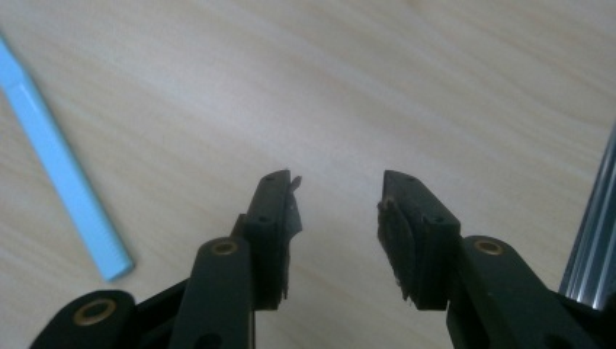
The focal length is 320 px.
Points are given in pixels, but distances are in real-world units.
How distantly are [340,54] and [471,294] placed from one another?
14.2 cm

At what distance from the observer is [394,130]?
165 mm

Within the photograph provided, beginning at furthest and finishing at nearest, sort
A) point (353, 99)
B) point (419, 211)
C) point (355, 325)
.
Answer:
point (353, 99) > point (355, 325) > point (419, 211)

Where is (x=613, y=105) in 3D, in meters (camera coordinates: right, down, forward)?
(0.169, -0.038, 0.174)

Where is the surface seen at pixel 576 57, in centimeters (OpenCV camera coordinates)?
(15.3, -6.6, 17.9)

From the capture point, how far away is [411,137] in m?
0.16

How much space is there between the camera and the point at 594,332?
2.22 inches

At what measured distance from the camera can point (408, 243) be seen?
7.9 centimetres

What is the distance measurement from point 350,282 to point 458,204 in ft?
0.22

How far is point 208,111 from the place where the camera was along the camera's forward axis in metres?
0.16

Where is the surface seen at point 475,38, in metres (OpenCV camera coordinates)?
(0.095, -0.077, 0.178)

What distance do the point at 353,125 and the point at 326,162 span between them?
0.96 inches

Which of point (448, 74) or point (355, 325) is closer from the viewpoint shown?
point (355, 325)

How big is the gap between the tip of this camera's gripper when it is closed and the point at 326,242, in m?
0.05

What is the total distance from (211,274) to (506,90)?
18.1 centimetres

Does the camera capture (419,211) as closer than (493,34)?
Yes

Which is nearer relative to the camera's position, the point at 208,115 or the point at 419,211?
the point at 419,211

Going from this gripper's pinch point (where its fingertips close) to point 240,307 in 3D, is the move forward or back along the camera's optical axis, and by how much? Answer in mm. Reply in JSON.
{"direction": "back", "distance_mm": 59}

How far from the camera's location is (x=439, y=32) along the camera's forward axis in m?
0.18

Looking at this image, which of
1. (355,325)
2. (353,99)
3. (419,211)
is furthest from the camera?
(353,99)

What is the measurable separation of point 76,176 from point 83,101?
4.2 cm

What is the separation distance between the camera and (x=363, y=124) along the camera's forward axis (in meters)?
0.16

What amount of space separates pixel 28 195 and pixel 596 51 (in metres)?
0.31

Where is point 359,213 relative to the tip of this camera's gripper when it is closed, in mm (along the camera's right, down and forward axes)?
(17, 12, 43)

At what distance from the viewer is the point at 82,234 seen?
0.463ft

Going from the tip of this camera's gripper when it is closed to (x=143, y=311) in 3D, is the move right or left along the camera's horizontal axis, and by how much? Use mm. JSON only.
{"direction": "left", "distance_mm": 40}

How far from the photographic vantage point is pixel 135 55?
0.17m
